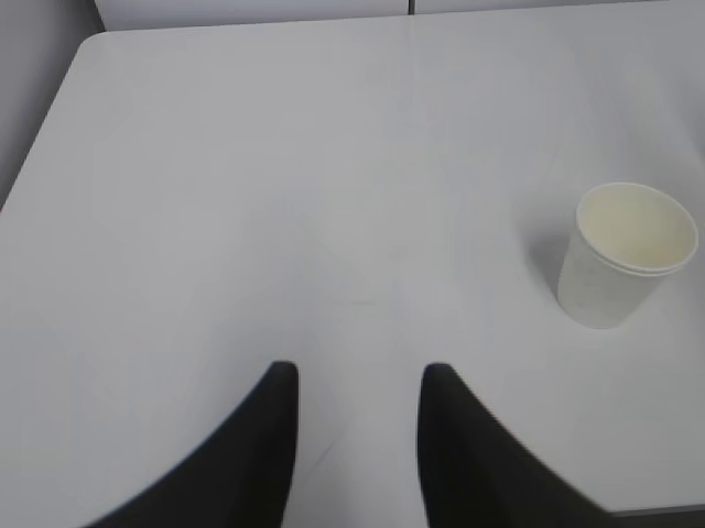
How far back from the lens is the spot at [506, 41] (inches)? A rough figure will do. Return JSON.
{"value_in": 25}
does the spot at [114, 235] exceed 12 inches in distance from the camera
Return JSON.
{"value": true}
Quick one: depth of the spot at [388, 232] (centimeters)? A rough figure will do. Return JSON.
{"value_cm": 45}
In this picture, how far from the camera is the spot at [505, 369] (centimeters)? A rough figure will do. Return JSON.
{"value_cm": 37}
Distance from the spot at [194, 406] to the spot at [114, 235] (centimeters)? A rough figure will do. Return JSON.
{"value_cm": 18}
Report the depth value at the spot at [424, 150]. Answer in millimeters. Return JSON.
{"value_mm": 515}
